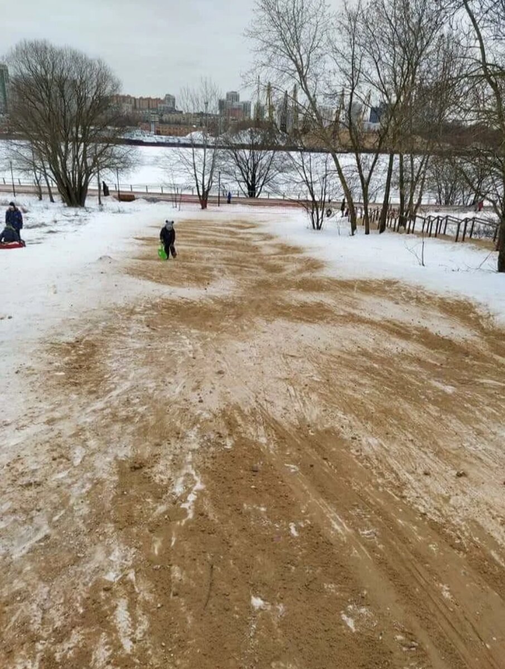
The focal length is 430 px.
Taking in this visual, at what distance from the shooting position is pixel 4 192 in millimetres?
43469

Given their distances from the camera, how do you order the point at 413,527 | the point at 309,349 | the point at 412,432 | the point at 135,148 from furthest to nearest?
the point at 135,148 → the point at 309,349 → the point at 412,432 → the point at 413,527

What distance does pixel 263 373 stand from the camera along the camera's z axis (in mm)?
5820

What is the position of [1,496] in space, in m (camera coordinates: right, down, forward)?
(-2.01, 1.30, 3.42)

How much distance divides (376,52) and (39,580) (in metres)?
21.7

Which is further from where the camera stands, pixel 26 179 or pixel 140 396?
pixel 26 179

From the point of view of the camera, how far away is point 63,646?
240 cm

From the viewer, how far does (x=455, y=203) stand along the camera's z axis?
1841 inches

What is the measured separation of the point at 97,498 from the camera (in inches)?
136

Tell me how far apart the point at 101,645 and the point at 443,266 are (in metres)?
12.2

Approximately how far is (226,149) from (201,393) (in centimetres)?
4902

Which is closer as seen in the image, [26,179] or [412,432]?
[412,432]

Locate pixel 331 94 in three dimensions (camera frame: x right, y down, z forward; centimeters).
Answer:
(355, -1080, 1922)

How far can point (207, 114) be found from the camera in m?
38.6

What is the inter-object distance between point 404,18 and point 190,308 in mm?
16570

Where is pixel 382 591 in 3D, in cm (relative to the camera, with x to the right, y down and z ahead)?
(86, 169, 281)

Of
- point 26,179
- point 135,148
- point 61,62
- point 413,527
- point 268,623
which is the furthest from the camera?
point 26,179

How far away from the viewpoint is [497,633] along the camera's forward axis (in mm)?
2553

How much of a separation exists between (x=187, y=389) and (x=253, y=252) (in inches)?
422

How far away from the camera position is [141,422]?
14.8ft

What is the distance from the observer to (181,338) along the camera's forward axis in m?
6.91

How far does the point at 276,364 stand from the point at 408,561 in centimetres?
339

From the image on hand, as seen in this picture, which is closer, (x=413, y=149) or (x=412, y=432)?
(x=412, y=432)
